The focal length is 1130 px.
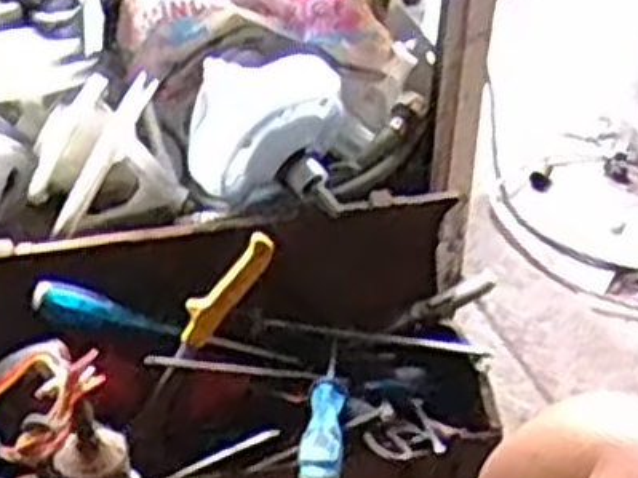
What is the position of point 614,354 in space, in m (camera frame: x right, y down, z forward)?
(0.314, 0.122, 1.214)

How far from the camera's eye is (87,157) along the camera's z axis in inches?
38.16

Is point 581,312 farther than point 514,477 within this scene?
Yes

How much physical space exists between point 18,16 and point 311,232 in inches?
12.81

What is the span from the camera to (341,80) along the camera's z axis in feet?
3.352

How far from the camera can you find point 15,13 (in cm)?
100.9

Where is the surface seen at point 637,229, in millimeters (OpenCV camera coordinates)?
(401, -12, 1444)

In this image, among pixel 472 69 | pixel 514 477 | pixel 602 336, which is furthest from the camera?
pixel 602 336

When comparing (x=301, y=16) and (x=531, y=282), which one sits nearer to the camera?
(x=301, y=16)

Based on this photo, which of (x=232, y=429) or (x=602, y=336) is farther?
(x=602, y=336)

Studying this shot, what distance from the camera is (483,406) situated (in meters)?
0.942

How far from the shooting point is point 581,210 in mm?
1461

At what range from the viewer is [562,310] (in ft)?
4.130

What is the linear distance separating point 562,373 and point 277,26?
47.0 centimetres

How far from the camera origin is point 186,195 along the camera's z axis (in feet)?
3.281

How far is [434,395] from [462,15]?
1.057 ft

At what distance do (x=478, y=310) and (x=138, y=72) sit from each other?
464 millimetres

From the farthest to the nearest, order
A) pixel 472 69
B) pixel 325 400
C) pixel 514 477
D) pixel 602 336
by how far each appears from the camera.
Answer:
pixel 602 336 > pixel 472 69 > pixel 325 400 > pixel 514 477

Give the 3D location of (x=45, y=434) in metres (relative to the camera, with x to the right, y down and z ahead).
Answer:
(-0.173, 0.123, 0.711)

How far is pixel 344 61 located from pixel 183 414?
34.0 centimetres

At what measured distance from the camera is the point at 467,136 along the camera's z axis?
3.408ft

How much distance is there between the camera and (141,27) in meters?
0.998

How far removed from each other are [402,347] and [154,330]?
21.3cm
